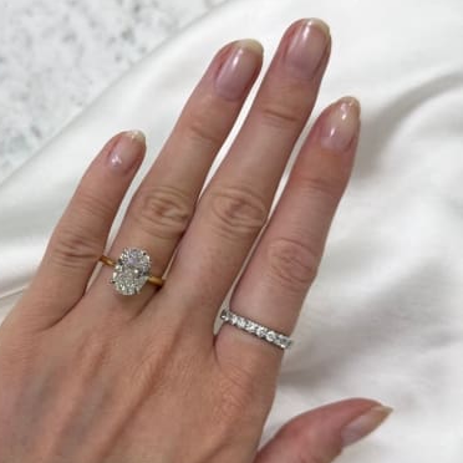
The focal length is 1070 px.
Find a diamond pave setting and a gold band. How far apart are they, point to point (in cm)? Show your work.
Diamond pave setting: pixel (255, 329), depth ~ 27.4 cm
Gold band: pixel (149, 278), depth ~ 27.6 cm
Offset in the image plane ~ 3.0 cm
Depth offset = 27.6 - 27.4 = 0.2 cm
Total distance = sqrt(offset in the image plane**2 + depth offset**2) = sqrt(3.0**2 + 0.2**2) = 3.0 cm
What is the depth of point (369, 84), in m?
0.295
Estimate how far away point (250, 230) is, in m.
0.281
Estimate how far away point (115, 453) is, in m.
0.273
